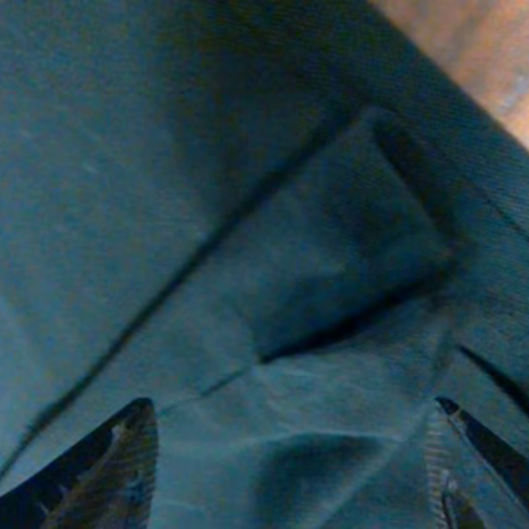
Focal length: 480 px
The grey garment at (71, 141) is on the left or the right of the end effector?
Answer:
left
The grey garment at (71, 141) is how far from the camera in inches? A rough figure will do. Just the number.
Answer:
5
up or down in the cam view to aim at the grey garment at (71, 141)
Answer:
up
